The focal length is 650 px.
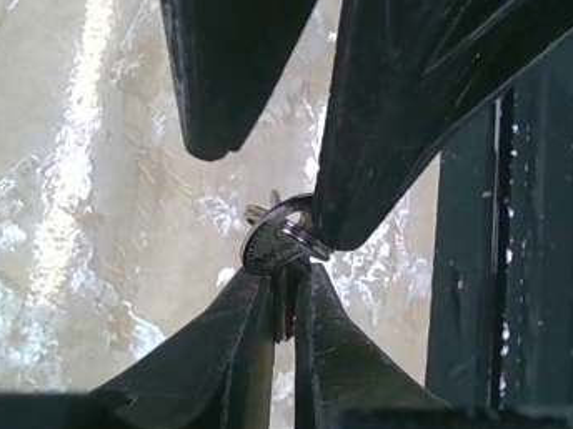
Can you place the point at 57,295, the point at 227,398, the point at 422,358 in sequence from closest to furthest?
the point at 227,398 → the point at 57,295 → the point at 422,358

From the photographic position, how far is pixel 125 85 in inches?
12.63

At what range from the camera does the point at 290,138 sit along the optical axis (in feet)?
1.097

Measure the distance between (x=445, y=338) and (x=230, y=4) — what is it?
26.9cm

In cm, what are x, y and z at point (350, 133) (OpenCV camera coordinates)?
(0.9, -1.2, 9.4)

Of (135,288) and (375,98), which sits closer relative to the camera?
(375,98)

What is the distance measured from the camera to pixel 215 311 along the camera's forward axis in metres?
0.110

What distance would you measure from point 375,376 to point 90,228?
251 millimetres

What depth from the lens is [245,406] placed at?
0.286ft

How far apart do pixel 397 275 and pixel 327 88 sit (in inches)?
4.12

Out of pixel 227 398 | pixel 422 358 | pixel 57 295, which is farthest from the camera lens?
pixel 422 358

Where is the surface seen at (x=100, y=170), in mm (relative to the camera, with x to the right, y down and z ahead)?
(-89, -22, 315)

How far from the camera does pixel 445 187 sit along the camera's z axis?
34.9cm

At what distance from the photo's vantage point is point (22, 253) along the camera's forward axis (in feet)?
1.000

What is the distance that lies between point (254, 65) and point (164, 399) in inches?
2.67

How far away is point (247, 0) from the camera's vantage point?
0.360 ft

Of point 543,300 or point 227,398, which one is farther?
point 543,300

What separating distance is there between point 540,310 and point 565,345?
0.023 metres

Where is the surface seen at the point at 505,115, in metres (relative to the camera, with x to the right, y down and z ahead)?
(0.124, -0.056, 0.359)

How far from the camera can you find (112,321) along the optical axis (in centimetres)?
31.0

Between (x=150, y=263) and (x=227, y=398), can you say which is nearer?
(x=227, y=398)

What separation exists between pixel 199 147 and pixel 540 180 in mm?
280

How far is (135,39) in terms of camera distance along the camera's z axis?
1.062 feet
